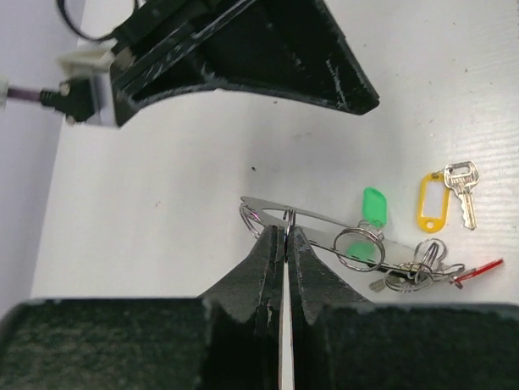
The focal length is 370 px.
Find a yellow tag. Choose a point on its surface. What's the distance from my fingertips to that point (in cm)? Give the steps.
Where the fingertips would meet: pixel (287, 234), depth ≈ 14.9 cm
Yellow tag: pixel (432, 224), depth ≈ 30.5 cm
Forward = object depth − fingertip depth = 30.5 − 14.9 = 15.6 cm
Right of the fingertips ≈ 11.9 cm
Down from the fingertips ≈ 1.1 cm
Straight-line distance = √(forward² + right² + down²) = √(15.6² + 11.9² + 1.1²) = 19.7 cm
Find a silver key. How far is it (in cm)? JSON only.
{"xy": [459, 173], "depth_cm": 30.1}
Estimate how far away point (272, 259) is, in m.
0.105
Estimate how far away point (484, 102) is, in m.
0.300
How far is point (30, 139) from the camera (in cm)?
62.7
